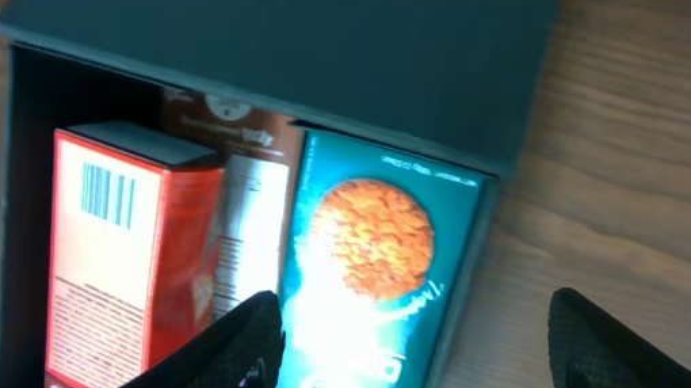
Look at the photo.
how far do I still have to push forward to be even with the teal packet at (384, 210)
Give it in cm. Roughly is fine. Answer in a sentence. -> Ignoring sideways offset, the teal packet at (384, 210) is ahead of the fingertips along the gripper's pointing direction by 9 cm.
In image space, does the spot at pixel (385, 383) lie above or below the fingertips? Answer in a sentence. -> The spot at pixel (385, 383) appears below the fingertips in the image.
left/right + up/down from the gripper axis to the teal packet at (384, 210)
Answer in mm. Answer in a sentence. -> To line the gripper up with the teal packet at (384, 210) in its own frame, it should move 11 mm left and 26 mm down.
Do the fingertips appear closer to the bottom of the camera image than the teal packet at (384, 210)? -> Yes.
